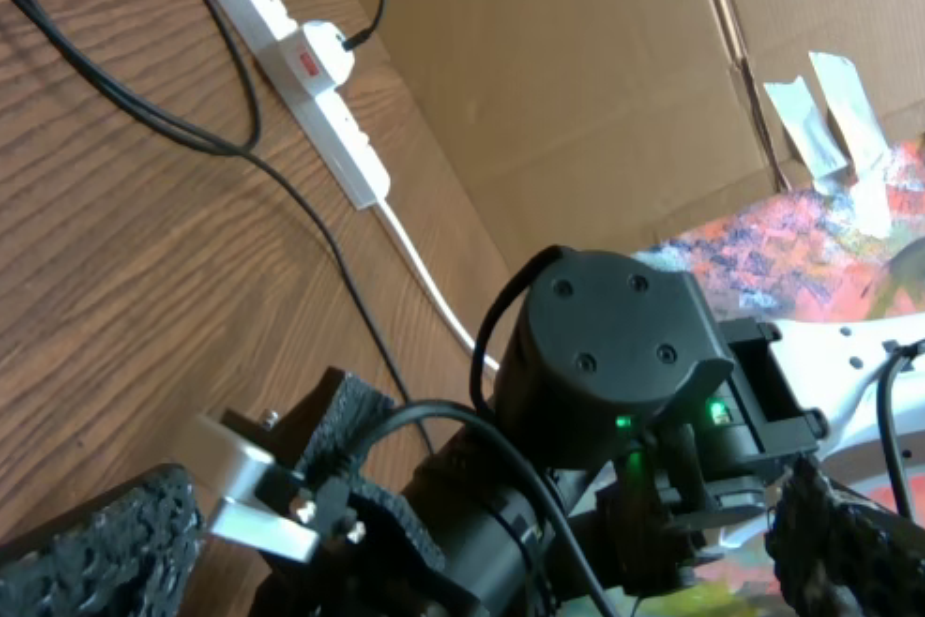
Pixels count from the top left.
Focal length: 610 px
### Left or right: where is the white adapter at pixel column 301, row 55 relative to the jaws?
left

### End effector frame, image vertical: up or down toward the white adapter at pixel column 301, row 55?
up

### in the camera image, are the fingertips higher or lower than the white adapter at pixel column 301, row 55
lower

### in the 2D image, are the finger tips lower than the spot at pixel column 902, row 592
no

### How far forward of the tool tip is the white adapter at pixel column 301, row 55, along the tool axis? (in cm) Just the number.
40.8

